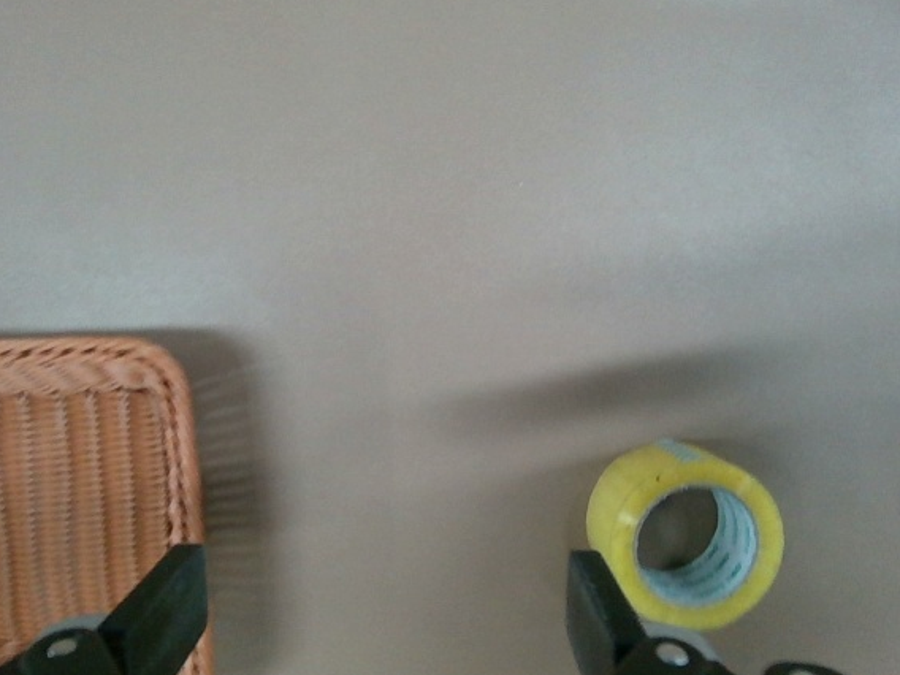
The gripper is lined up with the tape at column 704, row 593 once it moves 190 millimeters to the right and 115 millimeters down.
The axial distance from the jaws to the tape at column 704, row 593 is 222 millimeters.
